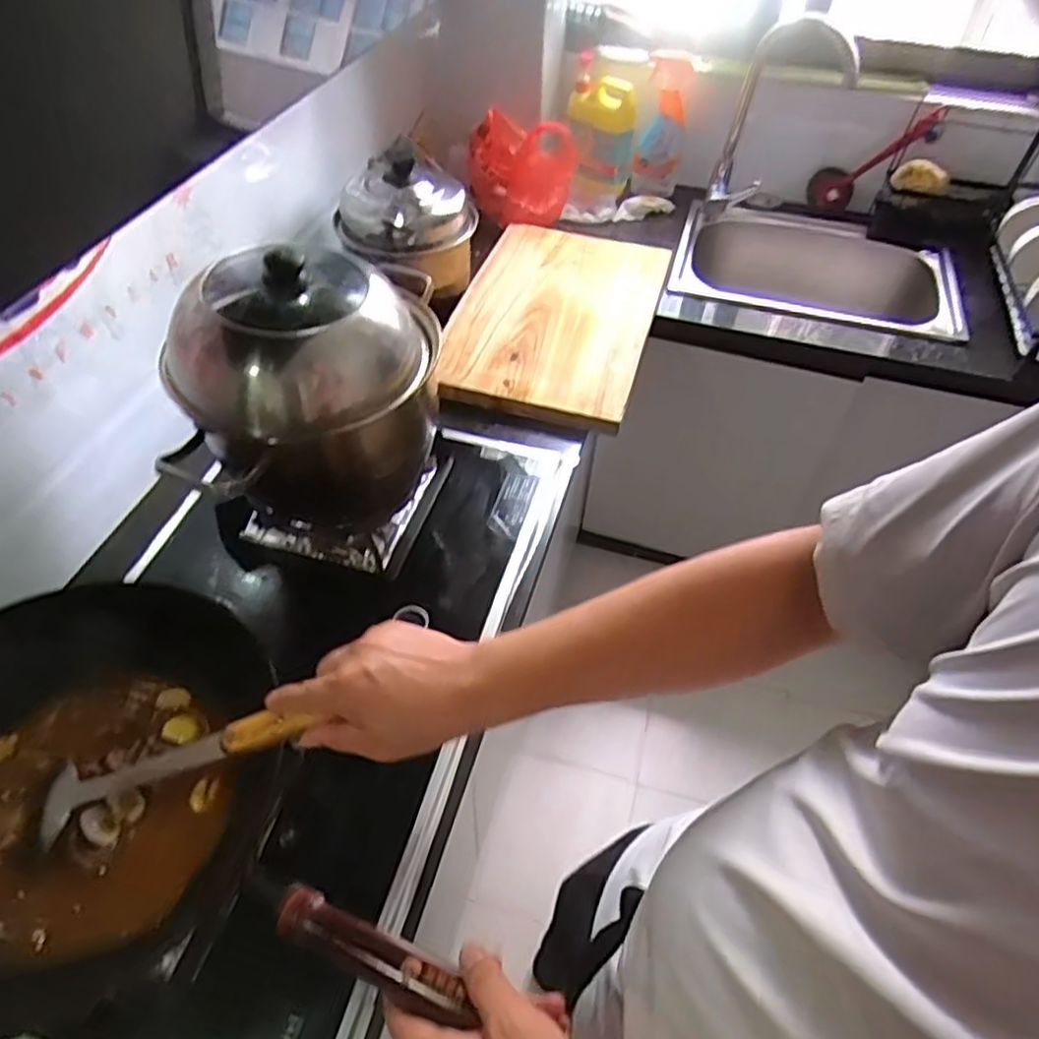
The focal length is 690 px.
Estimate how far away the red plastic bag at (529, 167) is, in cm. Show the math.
Opposite edges: (501, 111), (501, 227)
True size ≈ 22.3 cm
Size in pixels = 227 - 111 = 116 px
Distance = focal length * true size / size in pixels = 690 * 22.3 / 116 = 132.6 cm
